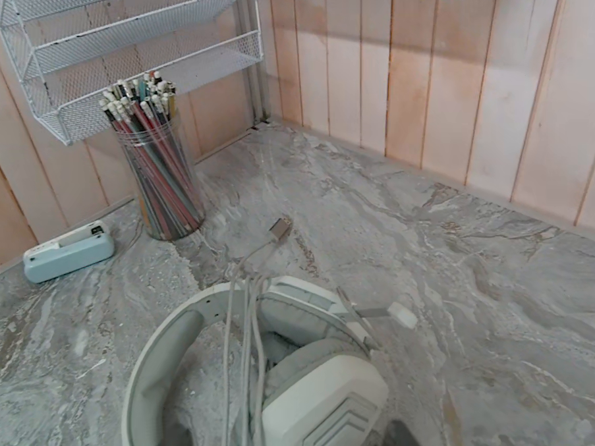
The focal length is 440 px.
Query: I'm curious how long the pencil cup near (171, 205) is. Use mm.
Result: 143
Query: how wide the pencil cup near (171, 205) is (mm)?
Result: 70
Query: When you look at this photo, can you tell me which of the two, the pencil cup near (171, 205) or the smooth white headset near (325, 394), is positioned farther away from the camera that took it?
Result: pencil cup
Query: What is the direct line distance between the pencil cup near (171, 205) and the smooth white headset near (325, 394) (mm)?
Result: 350
